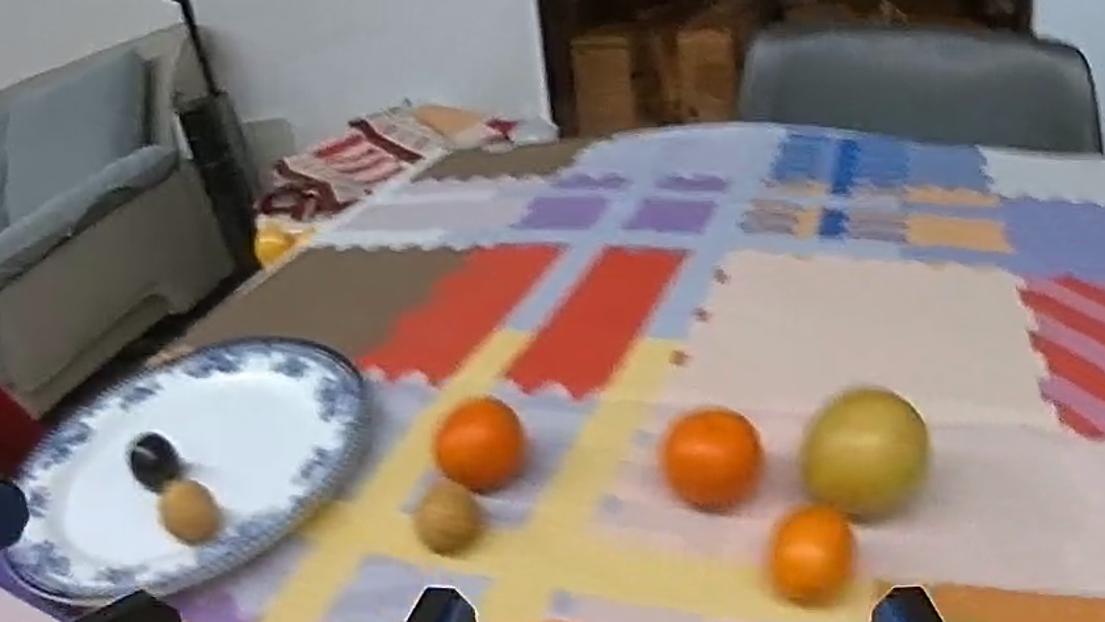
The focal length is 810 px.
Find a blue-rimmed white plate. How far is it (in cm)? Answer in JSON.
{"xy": [294, 389], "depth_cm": 41.3}
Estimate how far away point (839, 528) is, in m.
0.272
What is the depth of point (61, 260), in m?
1.507
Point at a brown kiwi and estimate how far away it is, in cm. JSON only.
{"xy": [448, 516], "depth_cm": 30.2}
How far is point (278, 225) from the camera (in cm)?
137.6
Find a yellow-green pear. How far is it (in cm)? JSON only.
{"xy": [865, 454], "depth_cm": 28.8}
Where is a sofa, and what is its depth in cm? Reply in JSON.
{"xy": [32, 218], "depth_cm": 140.7}
